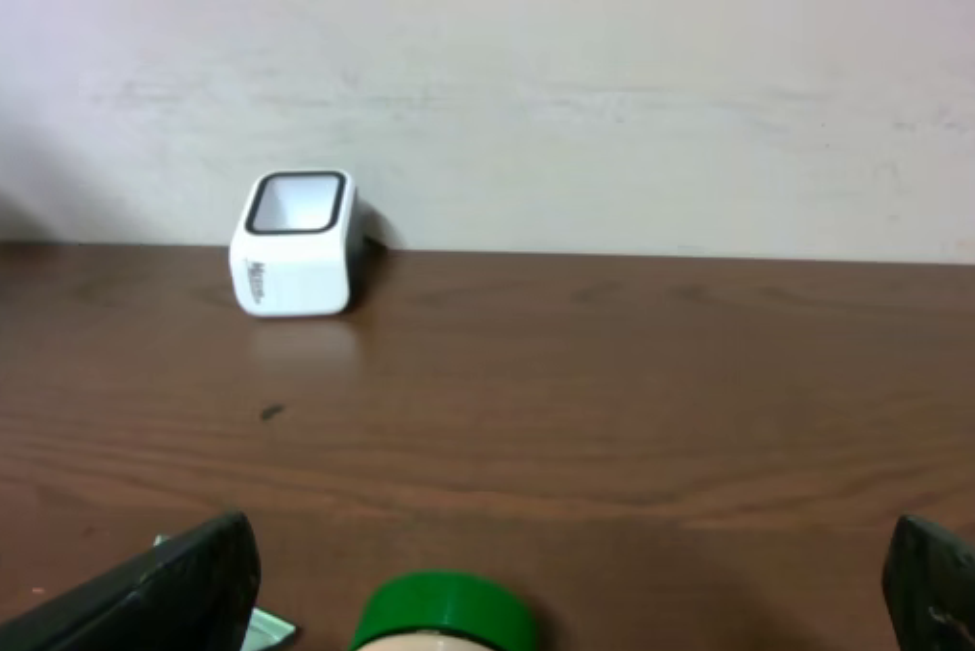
Query: is the robot's hand on the left or right of the jar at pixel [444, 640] in this shot?
Result: Right.
Query: Is the green screw lid located at a straight-line distance greater than 30 centimeters from the gripper's fingertips? Yes or no?
Result: No.
